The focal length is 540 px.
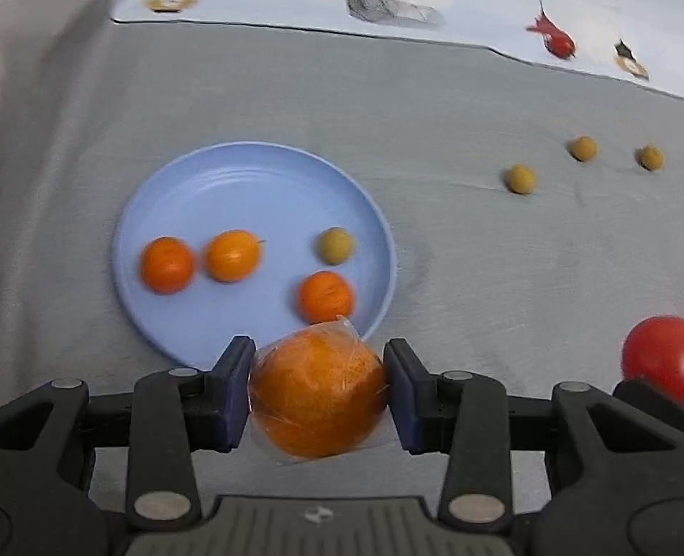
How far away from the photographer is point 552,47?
57.7cm

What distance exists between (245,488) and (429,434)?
0.778 feet

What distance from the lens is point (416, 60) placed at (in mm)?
525

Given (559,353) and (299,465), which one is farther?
(559,353)

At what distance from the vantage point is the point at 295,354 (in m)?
0.127

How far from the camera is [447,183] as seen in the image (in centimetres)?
44.8

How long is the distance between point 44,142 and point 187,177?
0.423 ft

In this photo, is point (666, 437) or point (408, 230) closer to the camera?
point (666, 437)

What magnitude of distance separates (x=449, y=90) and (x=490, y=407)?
18.75 inches

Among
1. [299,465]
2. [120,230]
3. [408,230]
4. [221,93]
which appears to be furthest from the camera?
[221,93]

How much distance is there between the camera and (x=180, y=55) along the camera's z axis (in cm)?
47.6

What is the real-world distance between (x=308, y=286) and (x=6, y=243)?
8.64 inches

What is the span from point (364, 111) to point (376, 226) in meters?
0.145

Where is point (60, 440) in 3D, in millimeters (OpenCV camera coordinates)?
(-44, 27, 73)

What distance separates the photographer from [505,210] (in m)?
0.446

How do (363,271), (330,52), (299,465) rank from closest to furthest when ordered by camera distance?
(299,465), (363,271), (330,52)

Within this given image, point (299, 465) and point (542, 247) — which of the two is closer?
point (299, 465)

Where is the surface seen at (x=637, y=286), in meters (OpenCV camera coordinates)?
(0.265, 0.013, 0.429)

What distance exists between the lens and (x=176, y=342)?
331mm

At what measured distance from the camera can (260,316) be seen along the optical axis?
13.96 inches

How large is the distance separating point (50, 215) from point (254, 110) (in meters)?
0.200

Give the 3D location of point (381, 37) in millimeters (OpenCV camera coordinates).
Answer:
(44, -259, 535)

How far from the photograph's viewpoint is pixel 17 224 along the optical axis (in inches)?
13.49
